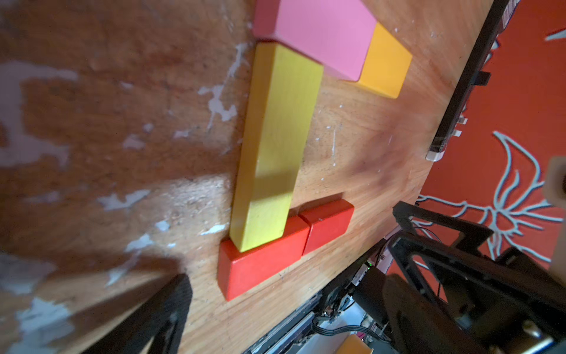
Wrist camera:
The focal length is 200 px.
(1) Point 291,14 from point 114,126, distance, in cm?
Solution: 6.7 centimetres
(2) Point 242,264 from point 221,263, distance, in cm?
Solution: 1.2 centimetres
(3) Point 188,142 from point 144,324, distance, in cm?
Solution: 6.1 centimetres
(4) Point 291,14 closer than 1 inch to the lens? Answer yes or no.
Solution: No
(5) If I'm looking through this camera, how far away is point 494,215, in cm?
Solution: 42.9 centimetres
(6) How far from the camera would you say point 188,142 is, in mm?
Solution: 76 millimetres
